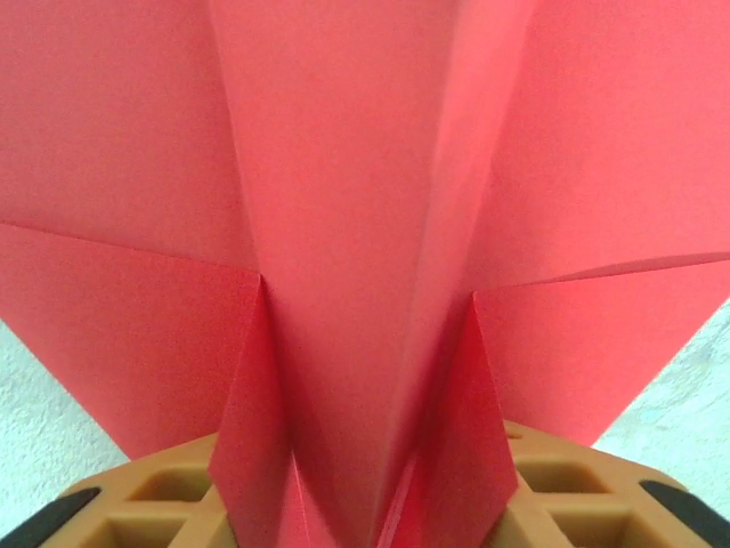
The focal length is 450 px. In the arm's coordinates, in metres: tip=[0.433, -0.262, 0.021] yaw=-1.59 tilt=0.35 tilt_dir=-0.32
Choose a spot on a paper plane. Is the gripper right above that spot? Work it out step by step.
Paper plane: pixel (376, 228)
Spot straight below the gripper: (364, 433)
Gap right in the picture ≈ 0.000 m
Gap up in the picture ≈ 0.044 m
Picture right, in the arm's axes = (cos(yaw), sin(yaw)) = (cos(-1.59), sin(-1.59)) = (-0.019, -1.000)
Picture up, in the arm's axes = (-sin(yaw), cos(yaw)) = (1.000, -0.019)
Move = gap right · picture right + gap up · picture up = 0.000 · (-0.019, -1.000) + 0.044 · (1.000, -0.019) = (0.044, -0.001) m
Goal = tip + move = (0.433, -0.262) + (0.044, -0.001) = (0.477, -0.263) m
Distance to move = √(0.044² + (-0.001)²) = 0.044 m
Lined up (within 0.02 m)? 0.044 ≥ 0.02, so no
